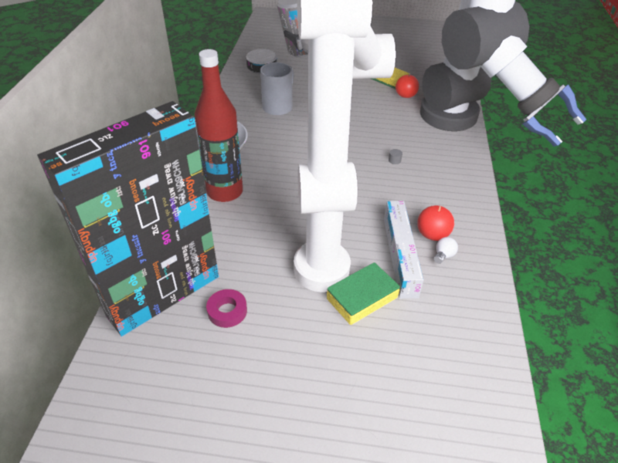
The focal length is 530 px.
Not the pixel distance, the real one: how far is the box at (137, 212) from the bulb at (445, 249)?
53.5 centimetres

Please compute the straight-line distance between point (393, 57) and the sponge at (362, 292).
40.7 centimetres

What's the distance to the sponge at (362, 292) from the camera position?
87.2 centimetres

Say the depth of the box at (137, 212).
72.0 centimetres

